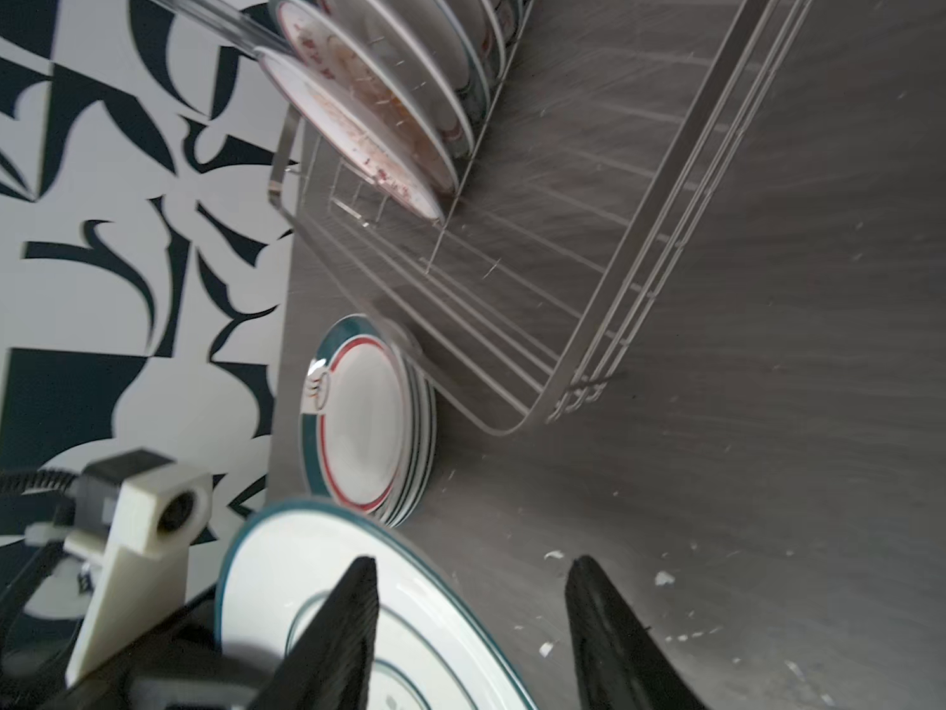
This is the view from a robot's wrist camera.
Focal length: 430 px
- Will the fingertips go beyond the dish rack seen at column 525, row 288 if the gripper is pushed forward 0.16 m? Yes or no?
- no
- Keeping the gripper fixed, does the dish rack seen at column 525, row 288 need to slide rightward to come in line with it? Yes or no?
- no
- quick one: in the image, would the small plate seen at column 356, row 409 go down or up to get to the dish rack seen at column 525, row 288?
- up
- The small plate seen at column 356, row 409 right of hand? Yes or no?
- no
